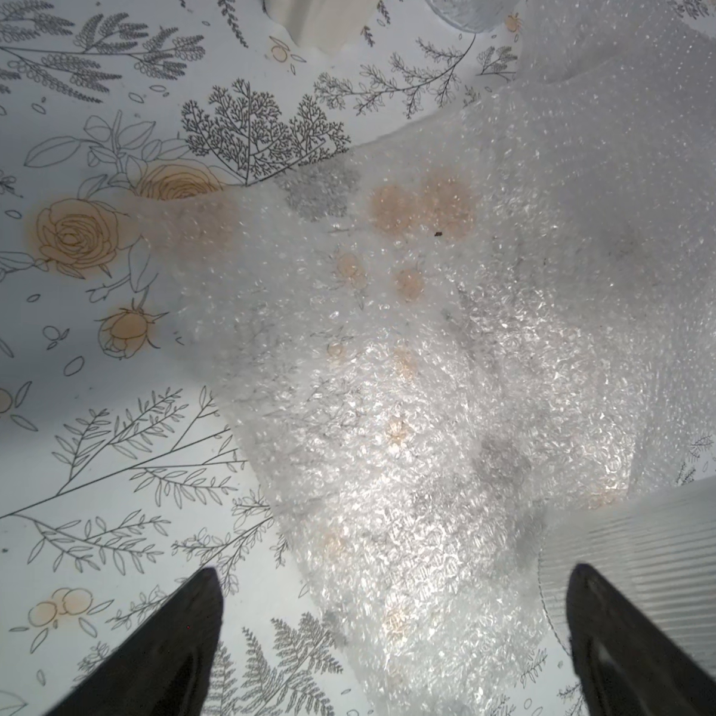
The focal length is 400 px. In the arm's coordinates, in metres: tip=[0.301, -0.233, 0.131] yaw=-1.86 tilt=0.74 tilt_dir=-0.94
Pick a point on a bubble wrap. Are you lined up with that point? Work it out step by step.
Bubble wrap: pixel (477, 311)
Where the gripper would land if it went straight down: (275, 490)
Offset right in the picture ≈ 0.122 m
Offset up in the picture ≈ 0.092 m
Picture right, in the arm's axes = (cos(yaw), sin(yaw)) = (cos(-1.86), sin(-1.86)) = (-0.285, -0.958)
Picture up, in the arm's axes = (-sin(yaw), cos(yaw)) = (0.958, -0.285)
Move = offset right × picture right + offset up × picture up = 0.122 × (-0.285, -0.958) + 0.092 × (0.958, -0.285) = (0.053, -0.143) m
Target = tip + move = (0.301, -0.233) + (0.053, -0.143) = (0.354, -0.376) m
Length of the move = √(0.053² + (-0.143)²) = 0.153 m
Lined up (within 0.02 m)? 0.153 ≥ 0.02, so no
